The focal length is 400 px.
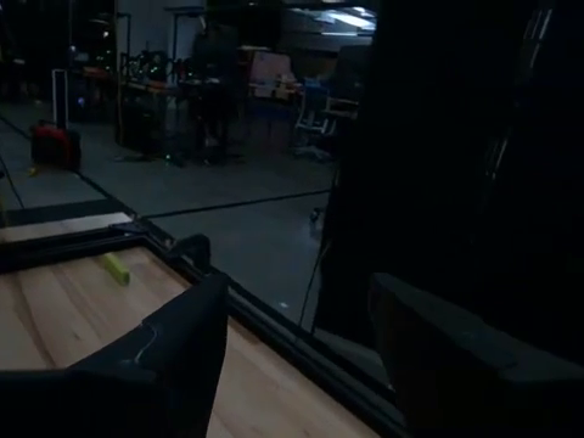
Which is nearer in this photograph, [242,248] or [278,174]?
[242,248]

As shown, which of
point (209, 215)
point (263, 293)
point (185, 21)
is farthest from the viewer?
point (185, 21)

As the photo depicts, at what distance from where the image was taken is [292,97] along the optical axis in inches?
190.61

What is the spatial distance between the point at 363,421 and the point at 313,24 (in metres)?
5.129

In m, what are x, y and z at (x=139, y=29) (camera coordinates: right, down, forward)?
(-1.786, -2.211, 4.491)

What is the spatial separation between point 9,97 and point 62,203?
2527mm

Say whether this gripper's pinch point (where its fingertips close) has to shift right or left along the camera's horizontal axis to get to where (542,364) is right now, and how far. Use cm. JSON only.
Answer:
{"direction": "right", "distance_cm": 3.6}

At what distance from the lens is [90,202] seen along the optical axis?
9.202 feet

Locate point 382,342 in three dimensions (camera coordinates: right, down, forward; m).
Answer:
(0.022, 0.030, 0.099)

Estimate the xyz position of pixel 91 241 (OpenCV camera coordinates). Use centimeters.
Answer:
(-37.2, 4.2, 70.8)

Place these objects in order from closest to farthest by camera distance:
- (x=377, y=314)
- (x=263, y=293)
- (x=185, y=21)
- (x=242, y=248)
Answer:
(x=377, y=314), (x=263, y=293), (x=242, y=248), (x=185, y=21)

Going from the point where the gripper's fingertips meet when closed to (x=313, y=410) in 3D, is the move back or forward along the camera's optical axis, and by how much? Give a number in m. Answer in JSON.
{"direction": "forward", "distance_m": 0.346}

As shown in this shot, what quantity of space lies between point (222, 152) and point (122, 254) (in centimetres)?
387.1

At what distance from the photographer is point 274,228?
9.979 ft

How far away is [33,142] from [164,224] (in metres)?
1.672

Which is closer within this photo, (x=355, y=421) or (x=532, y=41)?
(x=355, y=421)

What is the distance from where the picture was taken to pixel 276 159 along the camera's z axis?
196.99 inches

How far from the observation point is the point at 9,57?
4144 mm

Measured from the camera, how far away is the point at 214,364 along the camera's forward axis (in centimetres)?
9.0

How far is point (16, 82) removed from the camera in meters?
4.223

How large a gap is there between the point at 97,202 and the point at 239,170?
1783 mm

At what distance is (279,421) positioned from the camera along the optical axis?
0.431m

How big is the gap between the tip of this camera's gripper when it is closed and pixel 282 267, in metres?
2.386

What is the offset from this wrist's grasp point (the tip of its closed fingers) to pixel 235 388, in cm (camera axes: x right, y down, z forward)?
(-7.0, 18.1, 35.2)

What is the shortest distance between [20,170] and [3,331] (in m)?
3.357

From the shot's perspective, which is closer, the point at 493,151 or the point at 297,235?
the point at 493,151

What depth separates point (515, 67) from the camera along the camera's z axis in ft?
4.365
